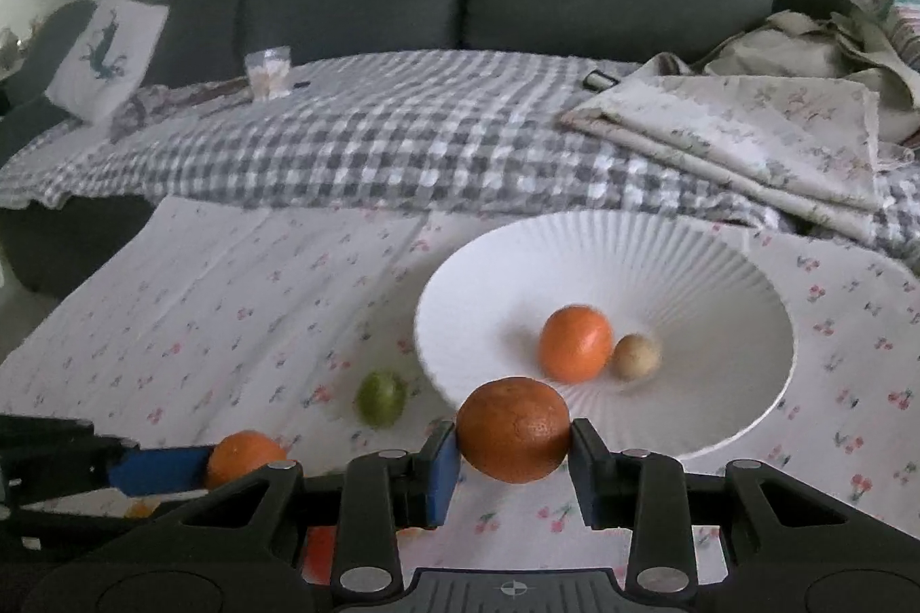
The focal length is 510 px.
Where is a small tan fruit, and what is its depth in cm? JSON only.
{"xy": [637, 358], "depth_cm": 27.2}
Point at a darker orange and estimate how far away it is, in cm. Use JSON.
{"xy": [515, 430], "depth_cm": 12.9}
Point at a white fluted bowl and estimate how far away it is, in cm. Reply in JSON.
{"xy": [753, 275], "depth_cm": 29.8}
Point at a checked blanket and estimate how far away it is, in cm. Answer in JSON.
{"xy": [379, 140], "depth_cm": 47.9}
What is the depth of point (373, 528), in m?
0.069
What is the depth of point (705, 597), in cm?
5.2
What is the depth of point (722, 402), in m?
0.240
